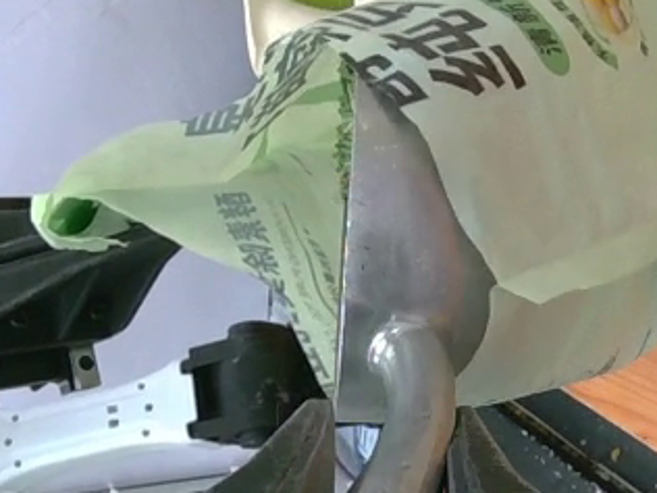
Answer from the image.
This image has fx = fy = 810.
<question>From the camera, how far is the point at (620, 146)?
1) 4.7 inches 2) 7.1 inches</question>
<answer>2</answer>
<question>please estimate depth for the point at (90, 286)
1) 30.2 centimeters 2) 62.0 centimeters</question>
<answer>1</answer>
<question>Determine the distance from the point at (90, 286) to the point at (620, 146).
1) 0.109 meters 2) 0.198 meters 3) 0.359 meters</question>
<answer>2</answer>
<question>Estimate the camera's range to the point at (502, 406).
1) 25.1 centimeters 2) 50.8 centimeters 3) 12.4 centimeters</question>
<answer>2</answer>
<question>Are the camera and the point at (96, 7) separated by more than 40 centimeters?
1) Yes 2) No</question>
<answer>1</answer>
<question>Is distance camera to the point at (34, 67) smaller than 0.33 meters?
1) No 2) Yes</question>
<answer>1</answer>
